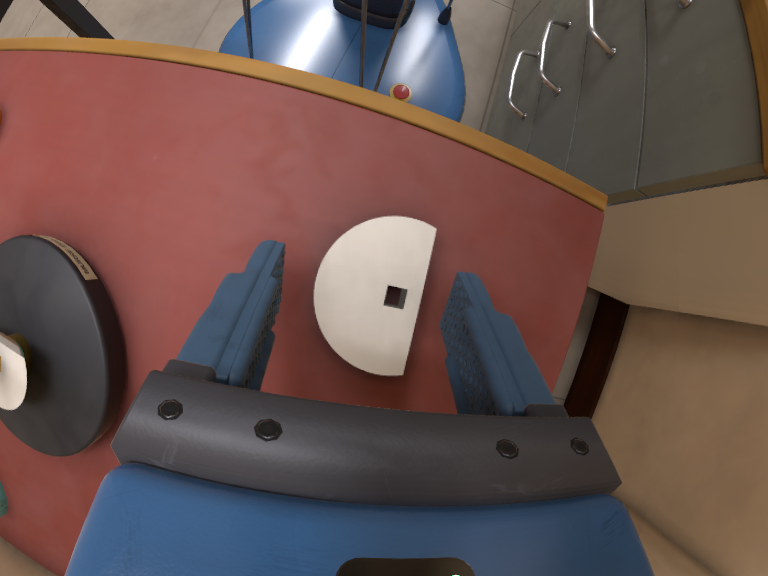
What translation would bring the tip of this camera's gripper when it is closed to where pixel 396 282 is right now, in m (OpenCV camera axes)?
(0.013, -0.002, 0.022)

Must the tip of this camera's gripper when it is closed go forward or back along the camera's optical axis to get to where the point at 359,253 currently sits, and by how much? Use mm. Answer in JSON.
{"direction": "forward", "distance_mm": 19}

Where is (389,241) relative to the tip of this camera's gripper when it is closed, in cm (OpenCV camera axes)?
(0.9, -2.1, 2.0)

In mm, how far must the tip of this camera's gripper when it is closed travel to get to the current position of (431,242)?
43

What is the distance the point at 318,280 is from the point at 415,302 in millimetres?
47

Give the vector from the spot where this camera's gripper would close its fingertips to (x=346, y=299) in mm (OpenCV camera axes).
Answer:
(-10, 6, 19)

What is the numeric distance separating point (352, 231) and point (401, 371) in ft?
0.231

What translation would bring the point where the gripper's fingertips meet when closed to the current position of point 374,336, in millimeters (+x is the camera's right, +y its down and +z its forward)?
(2, 24, 22)

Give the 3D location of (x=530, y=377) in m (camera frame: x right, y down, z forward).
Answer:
(0.041, 0.025, 0.098)

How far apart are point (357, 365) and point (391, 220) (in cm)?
7.0

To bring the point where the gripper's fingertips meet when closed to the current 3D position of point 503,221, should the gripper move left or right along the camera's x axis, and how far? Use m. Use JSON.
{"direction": "right", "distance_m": 0.073}

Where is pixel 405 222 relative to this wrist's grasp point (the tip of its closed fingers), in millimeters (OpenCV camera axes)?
(17, -30, 20)

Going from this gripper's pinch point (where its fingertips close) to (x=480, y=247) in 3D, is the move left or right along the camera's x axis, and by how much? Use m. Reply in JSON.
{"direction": "right", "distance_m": 0.059}

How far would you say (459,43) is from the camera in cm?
98.1

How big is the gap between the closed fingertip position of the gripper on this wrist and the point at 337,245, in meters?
0.029

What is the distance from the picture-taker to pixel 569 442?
0.218 feet

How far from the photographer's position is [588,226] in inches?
8.07

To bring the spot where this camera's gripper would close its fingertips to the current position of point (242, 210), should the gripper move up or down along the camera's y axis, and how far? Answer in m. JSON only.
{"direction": "up", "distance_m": 0.039}

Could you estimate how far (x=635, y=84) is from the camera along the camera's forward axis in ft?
1.005

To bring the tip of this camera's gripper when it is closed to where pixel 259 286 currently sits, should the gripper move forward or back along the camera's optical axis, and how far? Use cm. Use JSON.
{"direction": "back", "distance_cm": 4.2}
